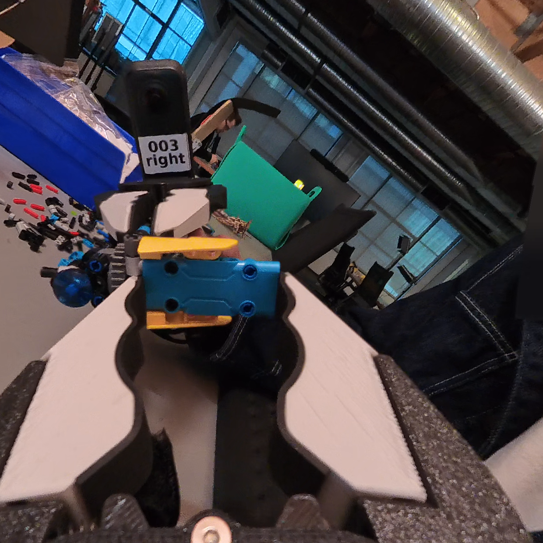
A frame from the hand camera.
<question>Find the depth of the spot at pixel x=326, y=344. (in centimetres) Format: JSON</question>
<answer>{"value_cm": 9.7}</answer>
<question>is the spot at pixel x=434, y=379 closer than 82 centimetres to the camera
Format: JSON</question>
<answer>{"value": true}</answer>
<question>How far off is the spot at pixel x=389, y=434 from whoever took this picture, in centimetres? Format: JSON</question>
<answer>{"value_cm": 7.3}</answer>
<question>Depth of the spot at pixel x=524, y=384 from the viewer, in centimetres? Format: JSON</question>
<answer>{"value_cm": 29.1}</answer>
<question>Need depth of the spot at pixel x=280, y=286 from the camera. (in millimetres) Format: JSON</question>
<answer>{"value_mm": 131}</answer>
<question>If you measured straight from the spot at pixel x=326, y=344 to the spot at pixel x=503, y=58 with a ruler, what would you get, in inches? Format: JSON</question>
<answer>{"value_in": 161.6}</answer>
